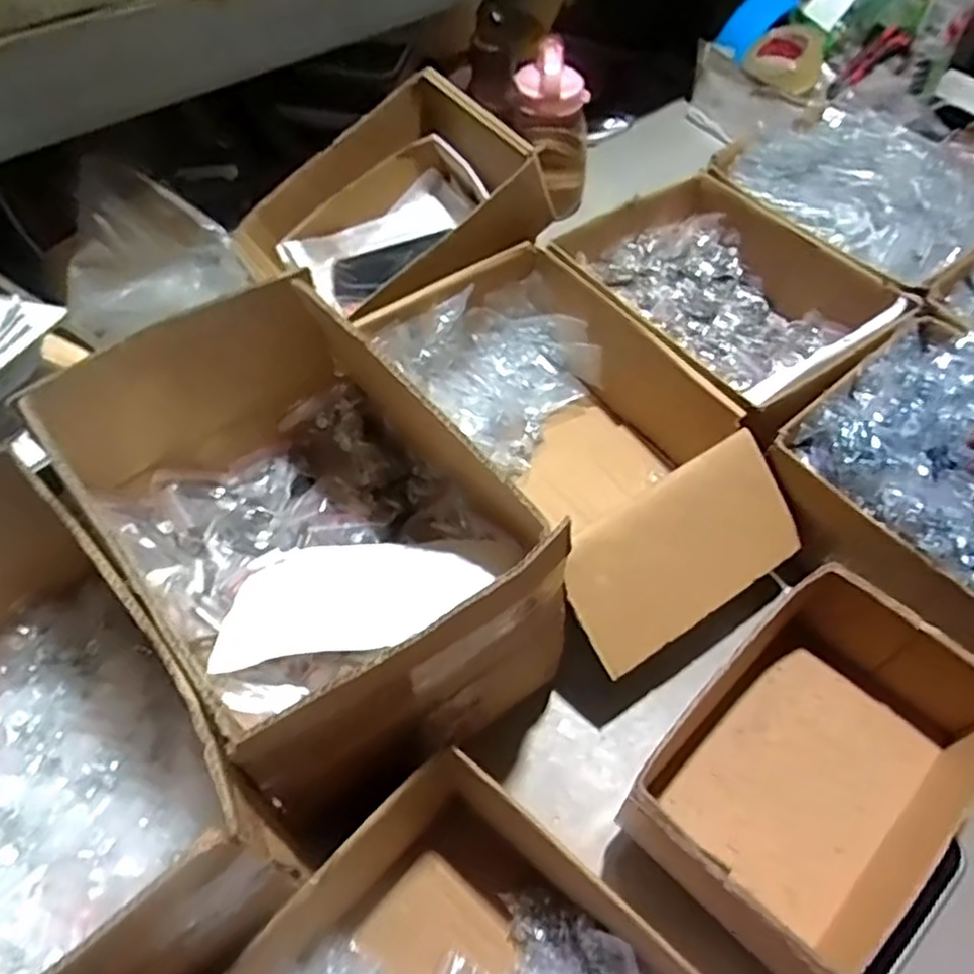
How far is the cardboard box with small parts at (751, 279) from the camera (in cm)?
78.7
